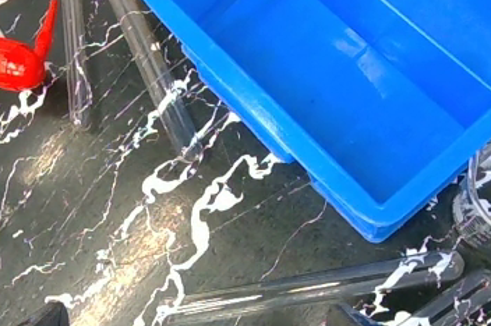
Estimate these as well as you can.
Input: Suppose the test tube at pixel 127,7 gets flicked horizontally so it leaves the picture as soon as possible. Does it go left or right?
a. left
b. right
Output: a
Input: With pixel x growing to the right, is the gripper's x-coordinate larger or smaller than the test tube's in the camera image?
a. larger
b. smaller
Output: a
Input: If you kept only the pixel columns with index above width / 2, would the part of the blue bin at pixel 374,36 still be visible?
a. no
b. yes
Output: b
